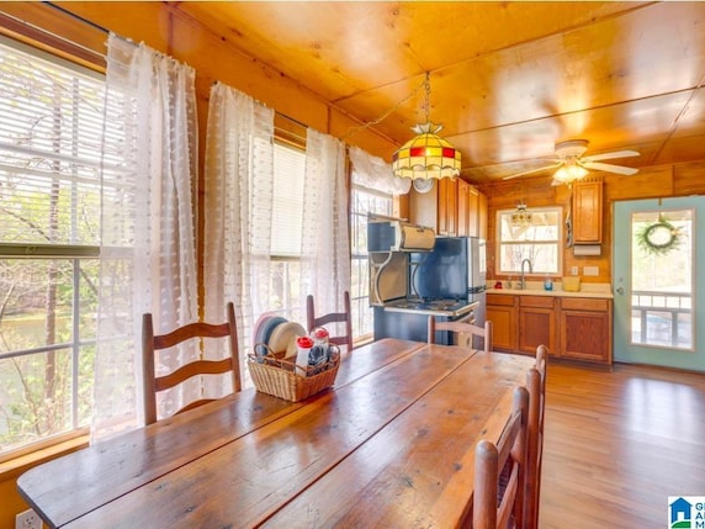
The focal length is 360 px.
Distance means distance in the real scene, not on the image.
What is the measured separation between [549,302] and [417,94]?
10.5 feet

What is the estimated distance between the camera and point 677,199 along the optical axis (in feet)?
13.4

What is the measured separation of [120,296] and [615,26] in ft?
8.70

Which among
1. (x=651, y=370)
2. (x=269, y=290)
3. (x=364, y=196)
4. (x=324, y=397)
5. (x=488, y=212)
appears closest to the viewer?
(x=324, y=397)

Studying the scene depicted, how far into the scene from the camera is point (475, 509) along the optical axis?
1.97 feet

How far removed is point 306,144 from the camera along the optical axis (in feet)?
8.18

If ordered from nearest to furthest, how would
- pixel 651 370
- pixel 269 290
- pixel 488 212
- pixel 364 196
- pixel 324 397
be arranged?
pixel 324 397
pixel 269 290
pixel 364 196
pixel 651 370
pixel 488 212

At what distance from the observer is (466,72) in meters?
2.23

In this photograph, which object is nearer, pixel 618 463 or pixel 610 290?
pixel 618 463

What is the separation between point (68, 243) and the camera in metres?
1.45

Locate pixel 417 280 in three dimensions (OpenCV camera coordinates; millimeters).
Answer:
(700, 173, 3853)

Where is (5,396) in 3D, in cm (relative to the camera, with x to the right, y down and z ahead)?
(-127, 48, 134)

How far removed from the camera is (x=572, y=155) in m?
3.47

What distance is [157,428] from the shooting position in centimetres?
110

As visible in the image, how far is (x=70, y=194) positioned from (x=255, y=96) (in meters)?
1.15

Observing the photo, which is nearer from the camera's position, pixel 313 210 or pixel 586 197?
pixel 313 210

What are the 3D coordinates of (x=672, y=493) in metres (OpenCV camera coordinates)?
(1.75, 1.25, 1.93)

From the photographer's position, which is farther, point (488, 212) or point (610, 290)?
point (488, 212)

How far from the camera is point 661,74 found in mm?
2204

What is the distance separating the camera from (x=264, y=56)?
2.12 m

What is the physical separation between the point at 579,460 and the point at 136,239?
2822 mm

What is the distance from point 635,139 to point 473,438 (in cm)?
372

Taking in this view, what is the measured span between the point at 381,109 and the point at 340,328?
173 cm
